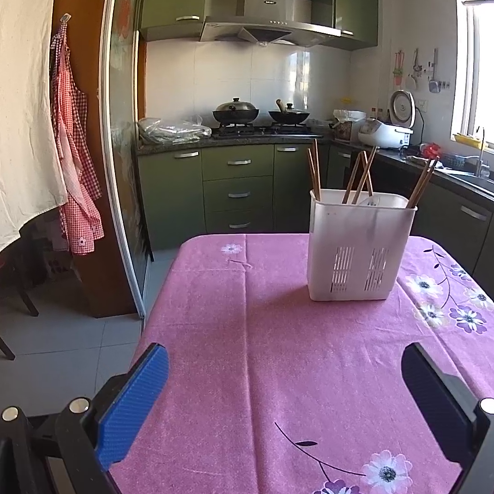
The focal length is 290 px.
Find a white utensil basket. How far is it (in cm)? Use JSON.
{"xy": [357, 243], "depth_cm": 37.6}
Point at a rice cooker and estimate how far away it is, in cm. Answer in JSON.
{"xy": [375, 133], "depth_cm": 148.4}
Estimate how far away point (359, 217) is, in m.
0.354
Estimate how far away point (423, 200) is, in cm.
114.4
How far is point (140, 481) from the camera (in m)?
0.183
